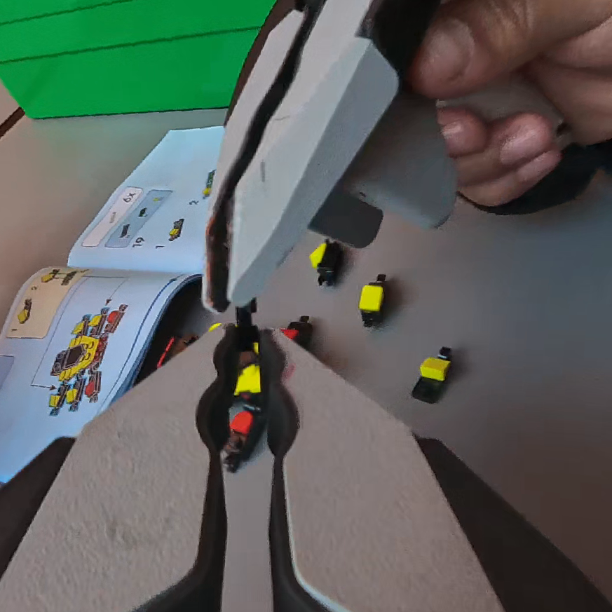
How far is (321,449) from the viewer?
0.091 m

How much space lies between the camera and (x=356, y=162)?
0.490 ft

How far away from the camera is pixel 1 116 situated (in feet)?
1.700

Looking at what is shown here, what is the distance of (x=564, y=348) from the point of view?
0.209 meters

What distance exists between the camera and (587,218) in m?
0.252

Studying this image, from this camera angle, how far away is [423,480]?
0.086 metres
